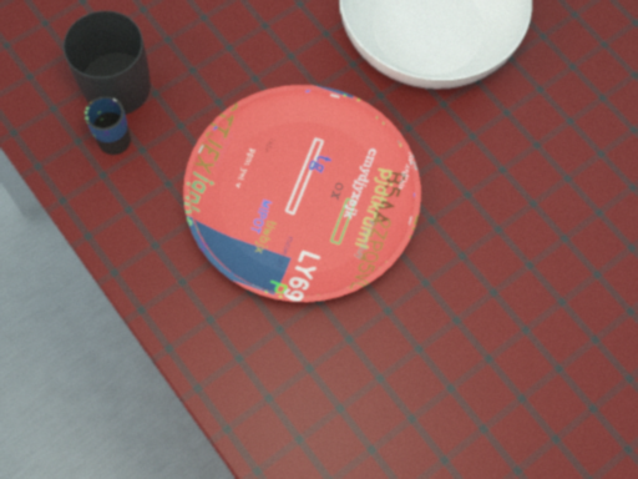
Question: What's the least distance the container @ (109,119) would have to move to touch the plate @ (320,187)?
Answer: 5.7 centimetres

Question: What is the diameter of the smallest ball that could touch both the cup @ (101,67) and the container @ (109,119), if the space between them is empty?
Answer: 0.5 centimetres

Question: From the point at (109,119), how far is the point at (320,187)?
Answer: 18.8 centimetres

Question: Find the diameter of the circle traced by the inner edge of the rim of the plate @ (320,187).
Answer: 18.5 centimetres

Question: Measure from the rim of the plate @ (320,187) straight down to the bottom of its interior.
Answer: 1.4 centimetres

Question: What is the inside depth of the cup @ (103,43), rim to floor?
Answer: 5.9 centimetres

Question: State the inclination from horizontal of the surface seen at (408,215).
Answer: 38°

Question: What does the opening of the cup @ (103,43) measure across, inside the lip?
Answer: 6.2 centimetres

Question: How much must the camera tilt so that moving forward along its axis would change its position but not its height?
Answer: 69°

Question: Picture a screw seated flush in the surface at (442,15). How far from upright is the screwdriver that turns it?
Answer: 0°

